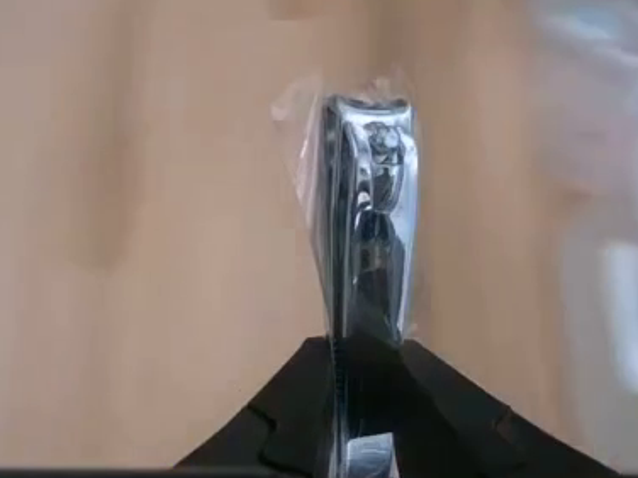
Guess how far the nail clipper at pixel [352, 373] is from the lens. Tell me briefly. Answer: Somewhere near 0.101 m.
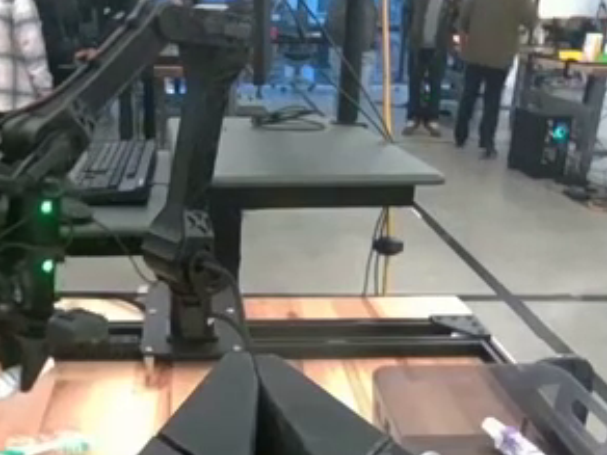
Guess how far the table at pixel [317, 154] is from the lens. Tell me briefly. Answer: Somewhere near 1.305 m.
